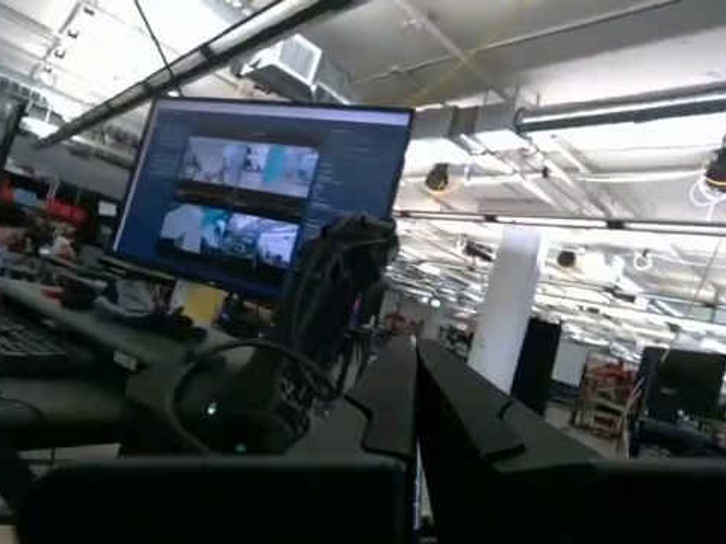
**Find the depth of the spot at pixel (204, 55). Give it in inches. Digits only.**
114.7

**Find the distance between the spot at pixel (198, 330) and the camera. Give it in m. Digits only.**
1.022

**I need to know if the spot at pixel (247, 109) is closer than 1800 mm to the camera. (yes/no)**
Yes.

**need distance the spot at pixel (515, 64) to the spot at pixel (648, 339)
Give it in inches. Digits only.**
115.8

